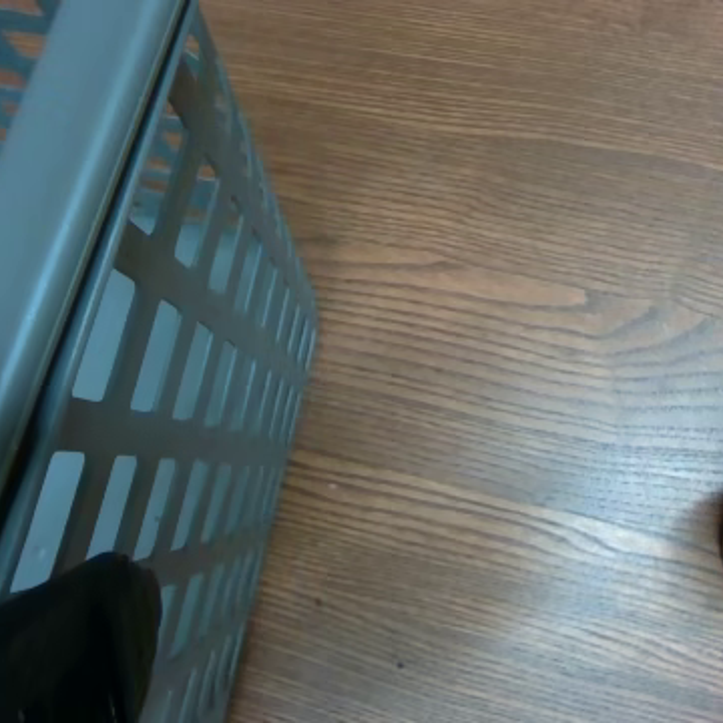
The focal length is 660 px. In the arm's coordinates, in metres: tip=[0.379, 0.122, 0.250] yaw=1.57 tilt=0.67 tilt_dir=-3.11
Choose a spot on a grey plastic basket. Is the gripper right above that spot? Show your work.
Grey plastic basket: pixel (51, 227)
Going straight down, the gripper lands at: (470, 529)
Gap right in the image ≈ -0.055 m
Gap up in the image ≈ 0.049 m
Image right, in the arm's axes = (cos(yaw), sin(yaw)) = (cos(1.57), sin(1.57)) = (0.001, 1.000)
Image up, in the arm's axes = (-sin(yaw), cos(yaw)) = (-1.000, 0.001)
Move = gap right × image right + gap up × image up = -0.055 × (0.001, 1.000) + 0.049 × (-1.000, 0.001) = (-0.049, -0.055) m
Target = tip + move = (0.379, 0.122) + (-0.049, -0.055) = (0.330, 0.067) m
Length of the move = √((-0.049)² + (-0.055)²) = 0.074 m
Lined up (within 0.02 m)? 0.074 ≥ 0.02, so no
